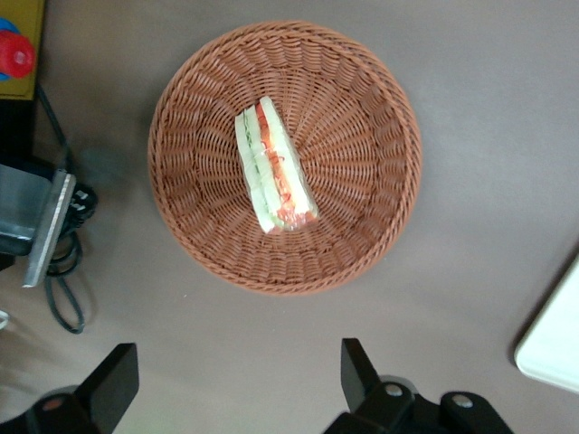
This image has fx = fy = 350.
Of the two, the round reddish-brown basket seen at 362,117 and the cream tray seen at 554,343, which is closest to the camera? Pretty sure it's the round reddish-brown basket.
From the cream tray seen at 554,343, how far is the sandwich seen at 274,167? Approximately 45.6 cm.
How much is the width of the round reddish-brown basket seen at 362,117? It's about 28.9 cm across.
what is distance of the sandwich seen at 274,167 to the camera The sandwich seen at 274,167 sits about 33.0 cm away.
